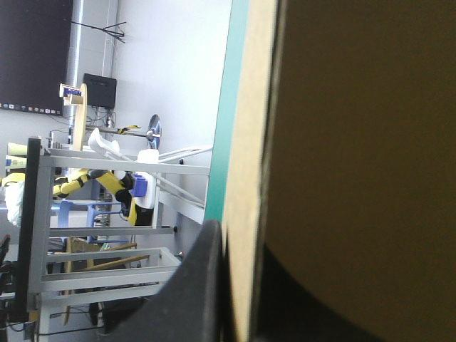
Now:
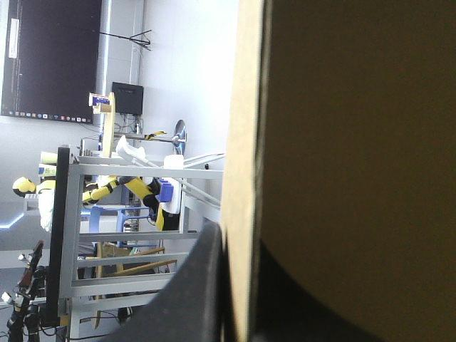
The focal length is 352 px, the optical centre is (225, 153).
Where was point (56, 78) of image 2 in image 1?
[24, 67]
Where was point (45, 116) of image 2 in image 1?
[11, 106]
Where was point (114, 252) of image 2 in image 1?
[83, 248]
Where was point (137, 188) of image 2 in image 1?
[109, 183]
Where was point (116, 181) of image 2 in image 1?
[87, 175]
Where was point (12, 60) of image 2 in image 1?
out of view
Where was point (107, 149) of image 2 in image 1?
[78, 142]
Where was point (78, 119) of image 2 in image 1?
[47, 110]
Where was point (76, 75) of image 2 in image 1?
[46, 64]
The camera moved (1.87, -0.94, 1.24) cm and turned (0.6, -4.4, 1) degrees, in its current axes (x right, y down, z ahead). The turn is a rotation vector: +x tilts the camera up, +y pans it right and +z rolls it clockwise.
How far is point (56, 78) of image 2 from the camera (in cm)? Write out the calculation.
In image 1: (24, 67)
Lens distortion: small
Corrected for the turn = (24, 67) rotated by (-0.6, 4.4, -1) degrees = (57, 77)
Parallax in x = 57 - 56 = 1 px, too small to triangulate
Depth by eye ~ 508.8 cm
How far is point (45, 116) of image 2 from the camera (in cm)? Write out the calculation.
In image 1: (11, 106)
Lens distortion: small
Corrected for the turn = (11, 106) rotated by (-0.6, 4.4, -1) degrees = (46, 115)
Parallax in x = 46 - 45 = 1 px, too small to triangulate
Depth by eye ~ 504.5 cm
